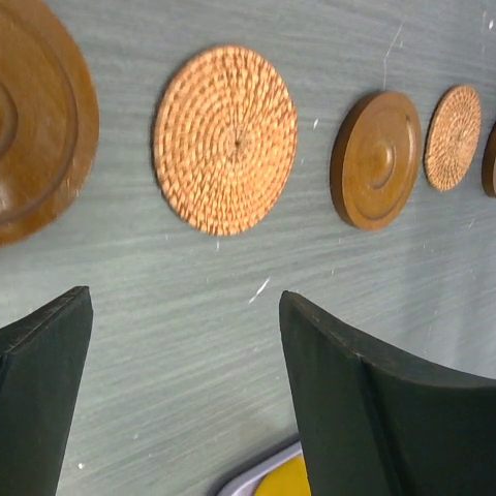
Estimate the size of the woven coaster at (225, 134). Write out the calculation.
True size ≈ 10.5 cm
Opposite edges: (192, 224), (257, 54)
Size in pixels = √((257 − 192)² + (224 − 54)²) = 182 px
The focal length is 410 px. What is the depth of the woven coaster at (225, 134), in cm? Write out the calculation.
Distance from the camera = focal length × true size ÷ size in pixels = 410 × 10.5 ÷ 182 = 23.7 cm
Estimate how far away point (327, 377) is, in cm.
9.9
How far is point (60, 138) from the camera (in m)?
0.18
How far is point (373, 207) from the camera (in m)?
0.33
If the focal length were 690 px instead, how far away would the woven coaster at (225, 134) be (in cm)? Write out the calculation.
Distance from the camera = focal length × true size ÷ size in pixels = 690 × 10.5 ÷ 182 = 39.8 cm
